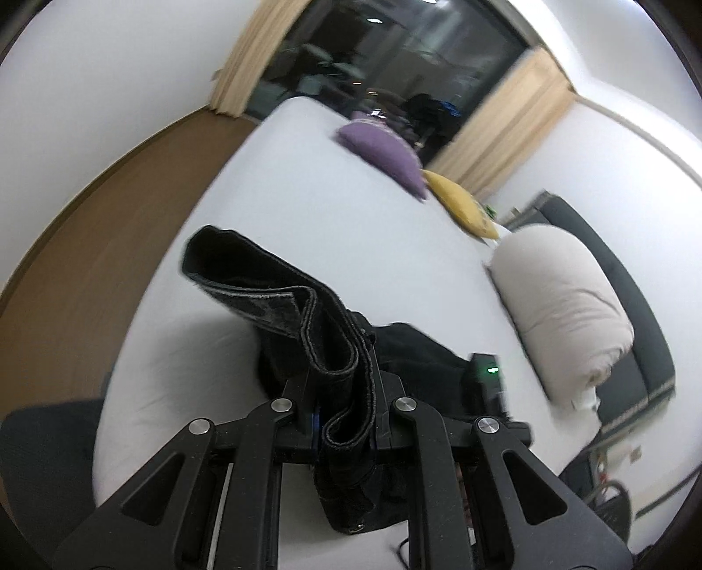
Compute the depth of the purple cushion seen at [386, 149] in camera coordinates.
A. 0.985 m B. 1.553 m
A
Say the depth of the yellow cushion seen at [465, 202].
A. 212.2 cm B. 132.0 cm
B
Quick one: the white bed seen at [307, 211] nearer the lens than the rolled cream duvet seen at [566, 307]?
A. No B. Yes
B
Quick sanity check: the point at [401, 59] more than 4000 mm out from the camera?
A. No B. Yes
A
